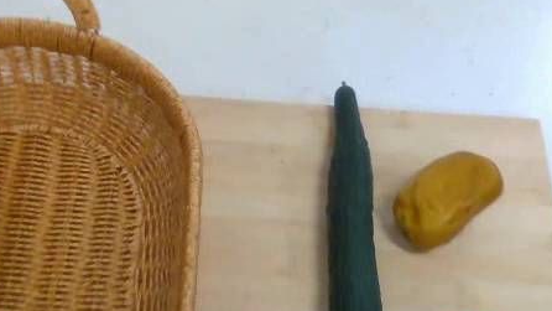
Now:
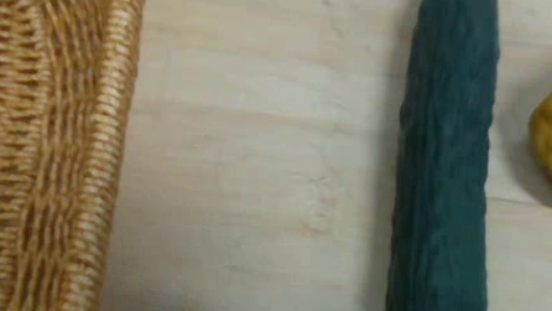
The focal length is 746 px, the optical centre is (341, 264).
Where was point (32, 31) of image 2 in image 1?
[130, 185]
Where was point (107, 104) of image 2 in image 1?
[192, 202]
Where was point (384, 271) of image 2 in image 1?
[326, 290]
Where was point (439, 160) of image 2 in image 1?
[348, 227]
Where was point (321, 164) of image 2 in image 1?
[287, 240]
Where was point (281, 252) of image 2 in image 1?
[270, 284]
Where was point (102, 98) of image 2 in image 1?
[190, 200]
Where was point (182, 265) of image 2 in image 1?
[219, 295]
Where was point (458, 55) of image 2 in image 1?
[352, 179]
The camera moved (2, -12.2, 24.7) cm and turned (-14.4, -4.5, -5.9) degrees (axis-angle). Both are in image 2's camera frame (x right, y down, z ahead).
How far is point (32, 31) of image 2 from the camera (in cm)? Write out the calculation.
In image 1: (130, 185)
Lens distortion: small
Without the rotation = (130, 185) rotated by (14.4, 4.5, 5.9) degrees = (200, -30)
Parallax in x = 200 - 32 = 168 px
Pixels from centre = 200 - 341 = -141 px
Depth = (focal length * move right - pixels from centre * move ahead) / parallax = (746 * 2 - (-141) * 24.7) / 168 = (1492 - (-3482.7)) / 168 = 4974.7 / 168 = 29.6 cm
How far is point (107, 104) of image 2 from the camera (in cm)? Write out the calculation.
In image 1: (192, 202)
Lens distortion: small
Without the rotation = (192, 202) rotated by (14.4, 4.5, 5.9) degrees = (263, -6)
Parallax in x = 263 - 107 = 156 px
Pixels from centre = 263 - 341 = -78 px
Depth = (focal length * move right - pixels from centre * move ahead) / parallax = (746 * 2 - (-78) * 24.7) / 156 = (1492 - (-1926.6)) / 156 = 3418.6 / 156 = 21.9 cm
